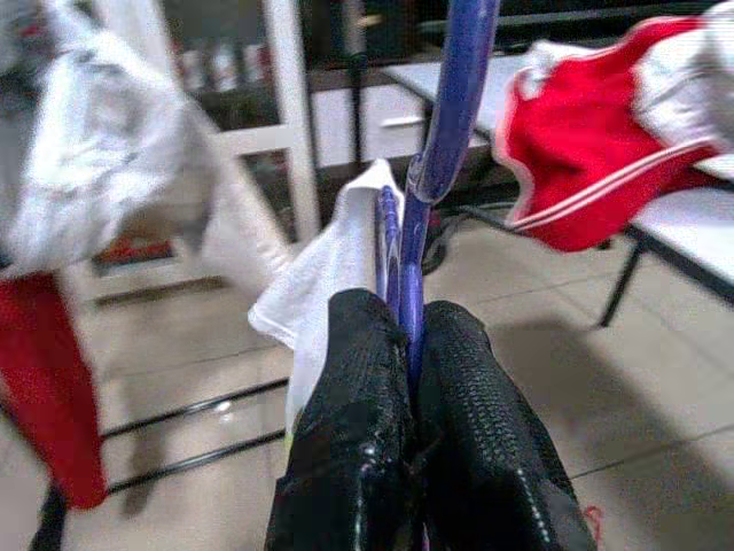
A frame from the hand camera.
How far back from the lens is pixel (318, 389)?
approx. 6.7cm
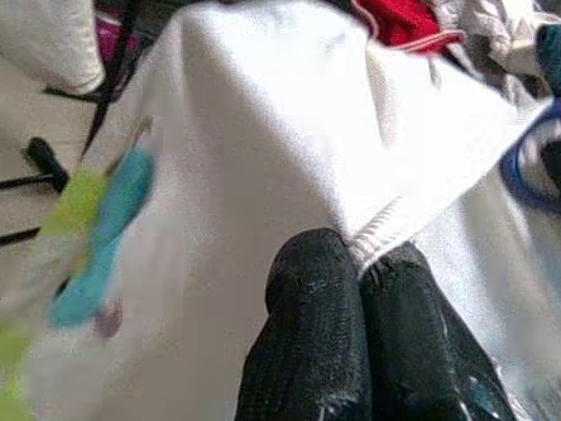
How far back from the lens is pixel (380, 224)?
approx. 8.8cm
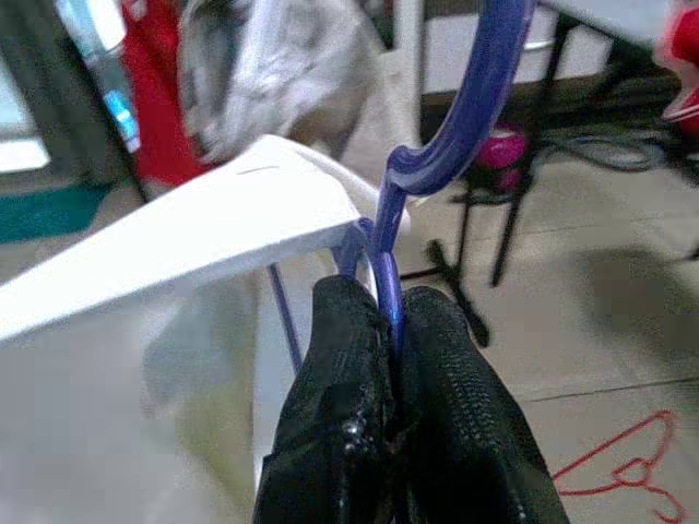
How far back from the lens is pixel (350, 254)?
approx. 10.8cm
